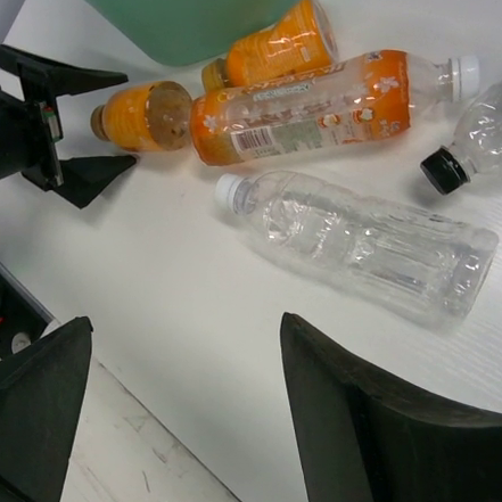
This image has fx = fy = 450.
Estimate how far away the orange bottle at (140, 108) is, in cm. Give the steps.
Physical size ≈ 5.8 cm
Endpoints: (140, 85), (142, 150)
Apparent size = √((142 - 140)² + (150 - 85)²) = 65 px
Distance = focal length · physical size / apparent size = 450 · 5.8 / 65 = 40.2 cm
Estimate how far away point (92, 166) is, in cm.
46.3
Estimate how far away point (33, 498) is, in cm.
9.8
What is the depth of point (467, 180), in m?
0.30
